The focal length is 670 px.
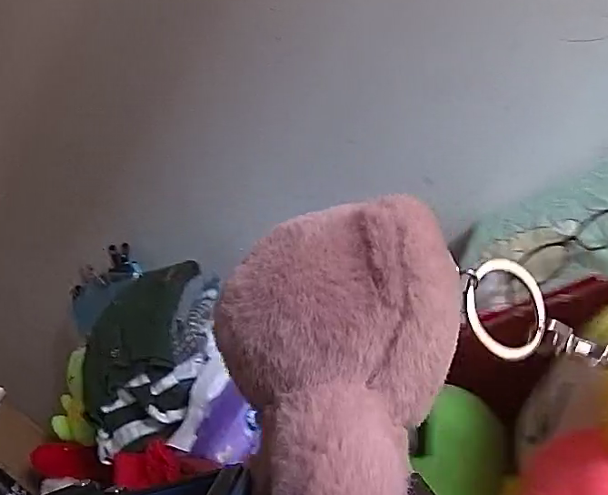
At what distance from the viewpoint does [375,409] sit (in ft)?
0.423

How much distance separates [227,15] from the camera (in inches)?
31.80

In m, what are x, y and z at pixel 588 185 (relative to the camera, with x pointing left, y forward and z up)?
(-0.307, 0.691, 0.072)

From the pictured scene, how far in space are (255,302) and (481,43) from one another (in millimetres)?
633

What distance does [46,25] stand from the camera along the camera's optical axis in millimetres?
928

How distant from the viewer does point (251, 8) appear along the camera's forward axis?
2.584ft

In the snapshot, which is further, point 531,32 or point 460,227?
point 460,227

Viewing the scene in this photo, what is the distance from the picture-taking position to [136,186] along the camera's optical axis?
106.0 cm

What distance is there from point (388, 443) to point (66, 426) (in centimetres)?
112.7

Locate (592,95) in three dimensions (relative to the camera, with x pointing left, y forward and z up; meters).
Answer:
(-0.308, 0.676, 0.169)

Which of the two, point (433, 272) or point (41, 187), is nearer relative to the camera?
point (433, 272)

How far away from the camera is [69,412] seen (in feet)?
3.682

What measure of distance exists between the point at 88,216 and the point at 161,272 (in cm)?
28.2

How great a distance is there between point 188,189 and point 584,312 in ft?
2.514

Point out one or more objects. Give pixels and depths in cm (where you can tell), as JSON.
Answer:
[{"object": "metal key ring", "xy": [505, 309]}, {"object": "pink plush bear", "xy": [338, 380], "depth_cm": 13.4}]

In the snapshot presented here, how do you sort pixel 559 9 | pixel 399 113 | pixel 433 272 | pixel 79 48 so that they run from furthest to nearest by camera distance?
pixel 79 48 → pixel 399 113 → pixel 559 9 → pixel 433 272

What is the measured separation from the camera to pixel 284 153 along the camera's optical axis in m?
0.905

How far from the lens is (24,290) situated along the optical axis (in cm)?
141.4
